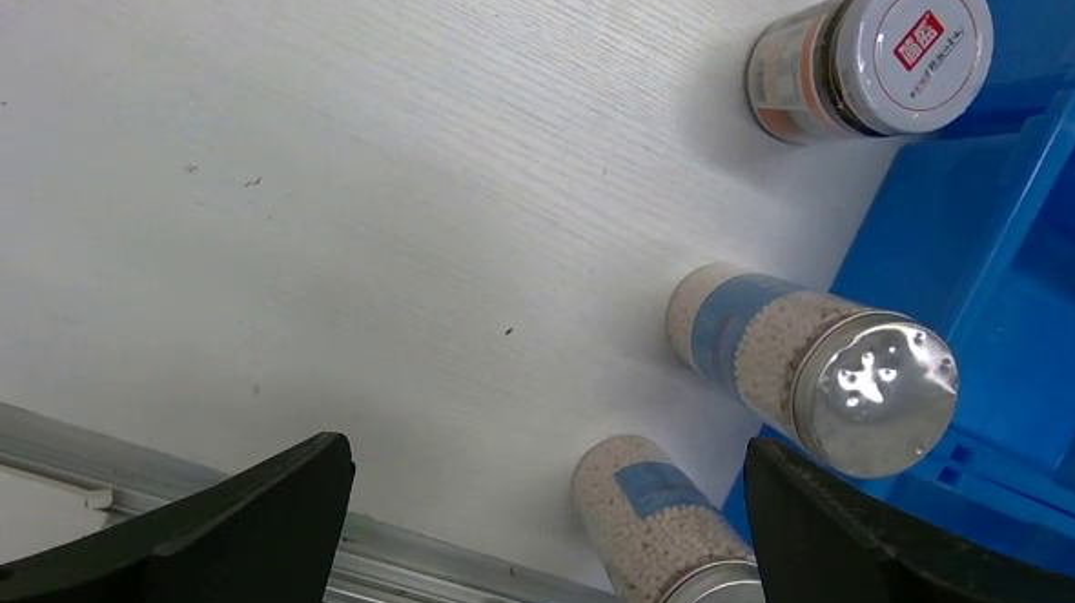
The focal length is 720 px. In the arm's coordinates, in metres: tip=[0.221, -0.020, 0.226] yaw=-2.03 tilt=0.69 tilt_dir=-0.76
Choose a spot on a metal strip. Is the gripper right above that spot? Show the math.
Metal strip: at (414, 583)
Spot straight below the gripper: (458, 307)
Gap right in the image ≈ -0.029 m
Gap up in the image ≈ -0.154 m
Image right, in the arm's axes = (cos(yaw), sin(yaw)) = (cos(-2.03), sin(-2.03)) = (-0.443, -0.896)
Image up, in the arm's axes = (-sin(yaw), cos(yaw)) = (0.896, -0.443)
Move = gap right × image right + gap up × image up = -0.029 × (-0.443, -0.896) + (-0.154) × (0.896, -0.443) = (-0.125, 0.094) m
New position = tip + move = (0.221, -0.020) + (-0.125, 0.094) = (0.096, 0.074) m
Distance to move = √((-0.125)² + 0.094²) = 0.156 m
Lined up (within 0.02 m)? 0.156 ≥ 0.02, so no
